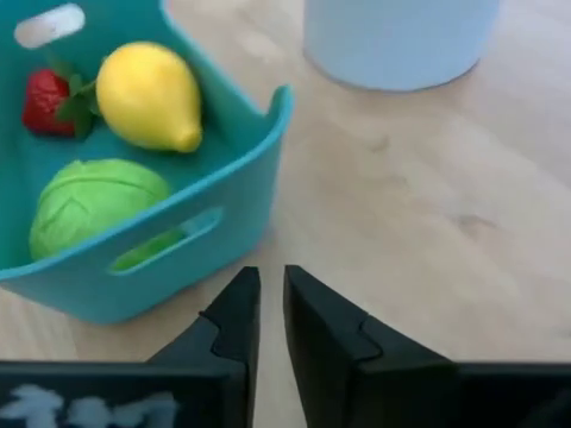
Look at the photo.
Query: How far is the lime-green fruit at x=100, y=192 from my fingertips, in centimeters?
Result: ~6.2 cm
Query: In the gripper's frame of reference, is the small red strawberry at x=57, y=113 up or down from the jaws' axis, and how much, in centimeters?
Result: up: 3.7 cm
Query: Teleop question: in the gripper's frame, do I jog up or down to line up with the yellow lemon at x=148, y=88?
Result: up
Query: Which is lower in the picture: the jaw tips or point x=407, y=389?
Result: point x=407, y=389
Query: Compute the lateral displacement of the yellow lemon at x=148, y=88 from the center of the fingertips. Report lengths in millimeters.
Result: left: 45 mm
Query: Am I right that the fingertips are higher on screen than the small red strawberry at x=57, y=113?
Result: no
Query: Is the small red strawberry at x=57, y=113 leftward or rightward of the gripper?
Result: left
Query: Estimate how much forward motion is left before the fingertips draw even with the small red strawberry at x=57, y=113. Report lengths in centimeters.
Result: ~9.6 cm
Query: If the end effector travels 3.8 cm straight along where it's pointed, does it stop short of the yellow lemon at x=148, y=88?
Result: yes
